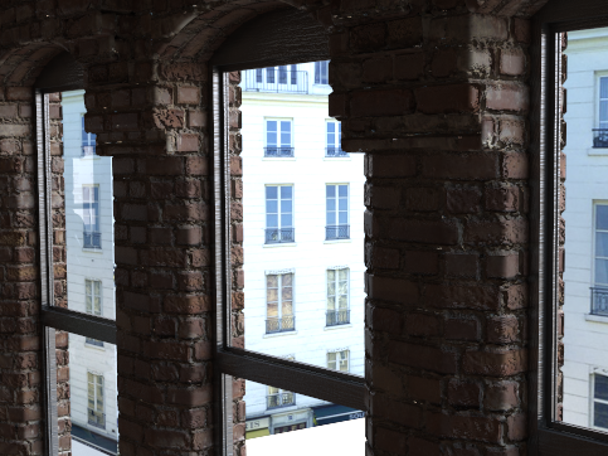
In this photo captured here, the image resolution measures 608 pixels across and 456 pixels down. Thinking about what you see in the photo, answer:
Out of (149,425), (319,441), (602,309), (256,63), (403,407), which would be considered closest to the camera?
(602,309)

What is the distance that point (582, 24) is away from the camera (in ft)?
8.18

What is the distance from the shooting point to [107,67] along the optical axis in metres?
3.84

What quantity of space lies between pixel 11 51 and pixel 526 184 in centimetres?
272

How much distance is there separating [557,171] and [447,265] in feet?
1.11

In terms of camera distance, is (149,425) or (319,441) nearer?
(319,441)

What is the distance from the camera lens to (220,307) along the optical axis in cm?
381

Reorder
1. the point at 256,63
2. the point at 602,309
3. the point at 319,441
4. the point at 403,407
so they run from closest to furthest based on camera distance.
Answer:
1. the point at 602,309
2. the point at 403,407
3. the point at 319,441
4. the point at 256,63

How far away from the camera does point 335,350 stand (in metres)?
3.32

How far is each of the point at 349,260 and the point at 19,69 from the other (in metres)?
2.20

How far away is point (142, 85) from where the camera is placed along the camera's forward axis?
375 cm

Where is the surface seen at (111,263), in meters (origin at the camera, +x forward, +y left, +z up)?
(4.52, 0.76, -0.14)

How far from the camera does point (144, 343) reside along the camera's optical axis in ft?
12.8

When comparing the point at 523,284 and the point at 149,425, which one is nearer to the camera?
the point at 523,284

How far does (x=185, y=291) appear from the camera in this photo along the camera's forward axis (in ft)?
12.4

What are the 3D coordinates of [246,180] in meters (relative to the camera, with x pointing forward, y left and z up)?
(3.69, 0.19, 0.15)

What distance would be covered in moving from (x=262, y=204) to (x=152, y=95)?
50cm

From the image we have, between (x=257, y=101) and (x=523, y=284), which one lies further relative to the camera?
(x=257, y=101)

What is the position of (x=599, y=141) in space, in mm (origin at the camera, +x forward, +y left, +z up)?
(2476, -668, 196)

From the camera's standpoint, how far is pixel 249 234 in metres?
3.68

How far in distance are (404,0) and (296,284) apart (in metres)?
1.19

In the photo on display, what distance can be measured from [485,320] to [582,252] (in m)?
0.28

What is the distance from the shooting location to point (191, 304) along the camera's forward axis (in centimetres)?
378
